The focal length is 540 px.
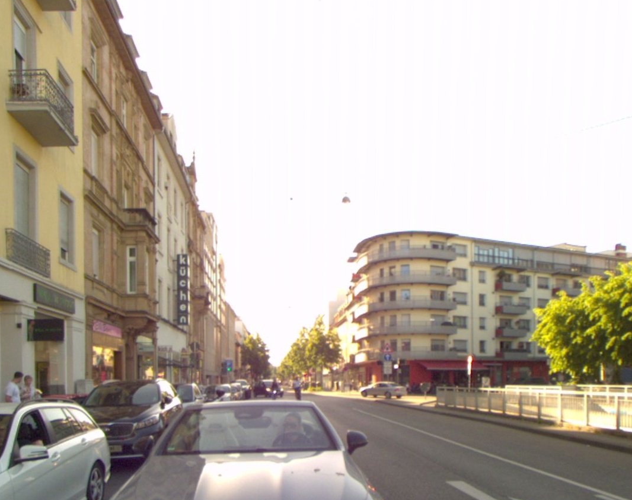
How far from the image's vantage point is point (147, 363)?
28831 millimetres

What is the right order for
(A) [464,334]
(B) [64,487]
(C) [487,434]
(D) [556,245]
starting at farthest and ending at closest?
(D) [556,245], (A) [464,334], (C) [487,434], (B) [64,487]

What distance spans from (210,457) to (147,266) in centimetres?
2022

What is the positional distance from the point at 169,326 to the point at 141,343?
25.2 feet

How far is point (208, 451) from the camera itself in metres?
5.12

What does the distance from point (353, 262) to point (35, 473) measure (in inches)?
2892

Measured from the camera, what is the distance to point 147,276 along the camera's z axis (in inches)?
952

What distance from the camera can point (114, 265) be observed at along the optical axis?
22319 millimetres

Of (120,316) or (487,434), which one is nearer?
(487,434)

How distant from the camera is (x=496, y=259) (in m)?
69.1

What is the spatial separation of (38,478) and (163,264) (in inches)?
1155

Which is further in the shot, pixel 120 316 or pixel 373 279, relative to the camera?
pixel 373 279

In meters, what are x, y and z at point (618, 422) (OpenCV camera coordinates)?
(7.53, 4.30, 13.42)

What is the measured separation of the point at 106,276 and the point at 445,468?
16369 millimetres

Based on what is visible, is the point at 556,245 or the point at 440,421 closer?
the point at 440,421

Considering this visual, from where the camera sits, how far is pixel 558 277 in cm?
7390

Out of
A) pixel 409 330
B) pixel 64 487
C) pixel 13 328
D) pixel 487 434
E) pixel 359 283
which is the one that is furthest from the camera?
pixel 359 283

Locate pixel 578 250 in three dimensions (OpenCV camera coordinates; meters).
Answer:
(34.09, 0.73, 75.73)

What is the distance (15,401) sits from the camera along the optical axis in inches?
434

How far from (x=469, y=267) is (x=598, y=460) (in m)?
57.2

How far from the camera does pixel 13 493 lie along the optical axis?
4.15m

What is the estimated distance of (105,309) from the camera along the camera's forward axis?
20.2 meters

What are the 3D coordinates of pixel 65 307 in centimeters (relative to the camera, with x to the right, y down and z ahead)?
(-796, 178, 1663)
